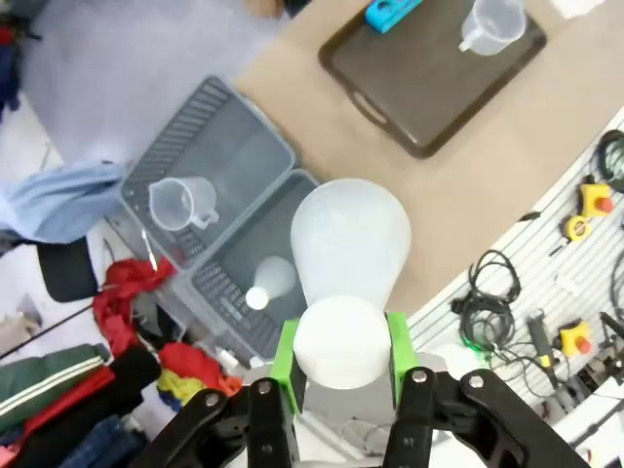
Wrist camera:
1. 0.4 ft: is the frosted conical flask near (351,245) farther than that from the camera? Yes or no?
yes
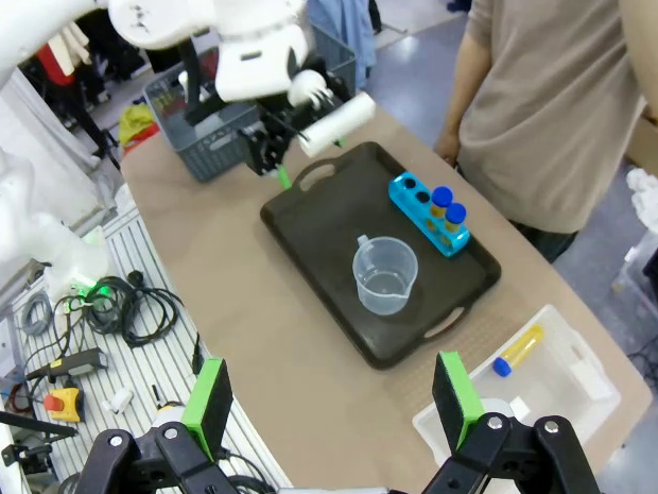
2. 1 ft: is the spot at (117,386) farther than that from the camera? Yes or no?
yes
